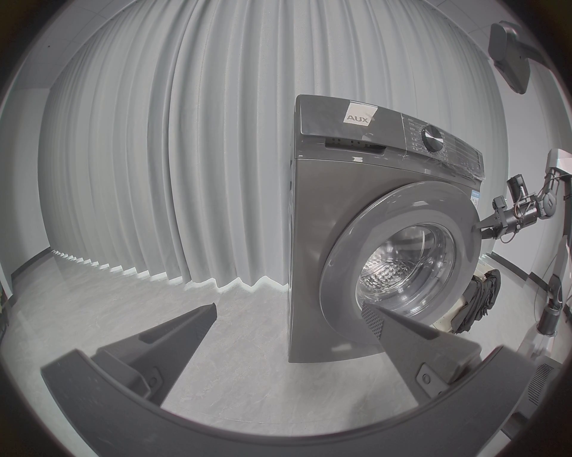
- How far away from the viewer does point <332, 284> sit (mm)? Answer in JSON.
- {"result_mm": 318}
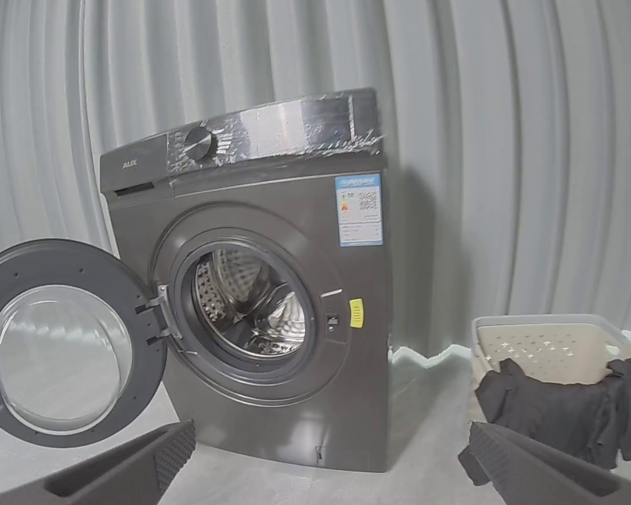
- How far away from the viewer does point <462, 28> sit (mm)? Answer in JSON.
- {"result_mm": 806}
